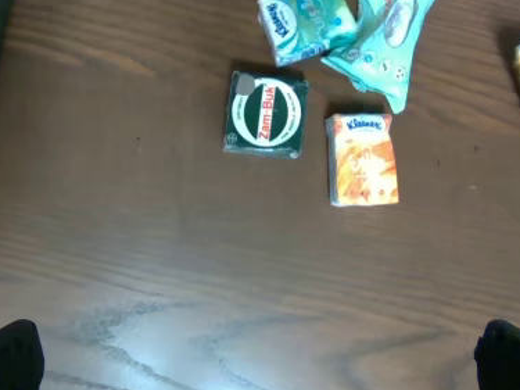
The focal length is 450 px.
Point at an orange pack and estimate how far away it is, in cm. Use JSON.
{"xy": [361, 150], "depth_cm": 35.6}
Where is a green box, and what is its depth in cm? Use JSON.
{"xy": [266, 99], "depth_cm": 36.2}
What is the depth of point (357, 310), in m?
0.38
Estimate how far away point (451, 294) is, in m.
0.39
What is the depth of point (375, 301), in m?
0.38
